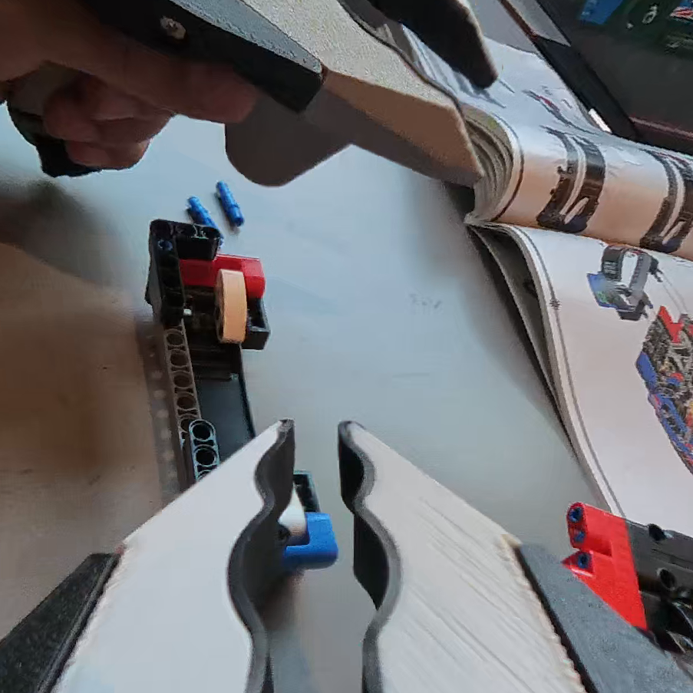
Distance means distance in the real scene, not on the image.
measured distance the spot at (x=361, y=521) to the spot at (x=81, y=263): 17.3 cm.
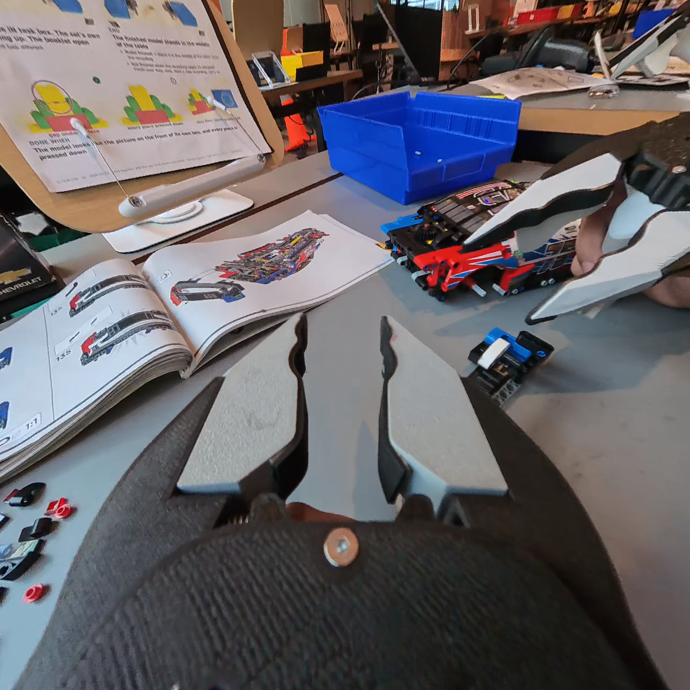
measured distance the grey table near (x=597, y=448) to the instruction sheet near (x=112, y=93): 56.9 cm.
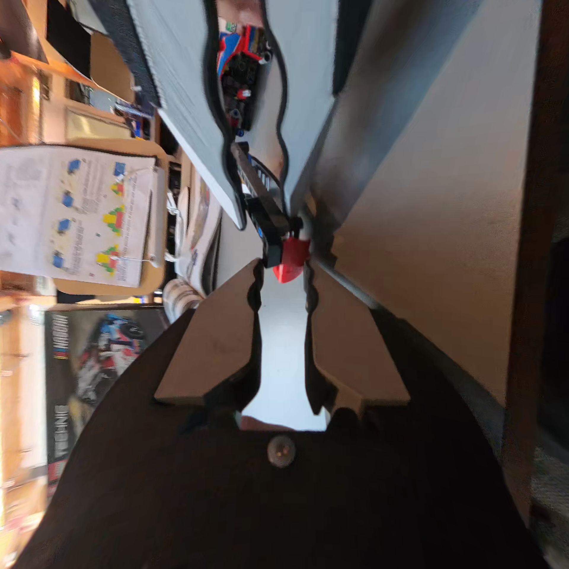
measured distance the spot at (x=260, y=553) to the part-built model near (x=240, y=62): 31.6 cm.
